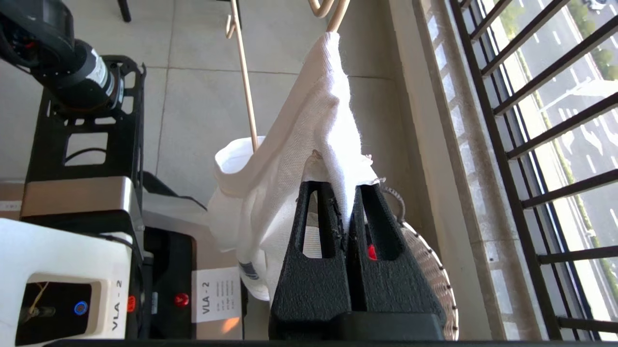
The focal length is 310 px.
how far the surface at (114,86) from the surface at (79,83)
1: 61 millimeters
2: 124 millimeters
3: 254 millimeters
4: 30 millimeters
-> 1: 61 millimeters
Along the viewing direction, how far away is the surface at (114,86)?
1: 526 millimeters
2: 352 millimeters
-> 1: 526 millimeters
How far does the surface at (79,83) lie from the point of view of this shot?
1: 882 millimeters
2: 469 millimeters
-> 2: 469 millimeters
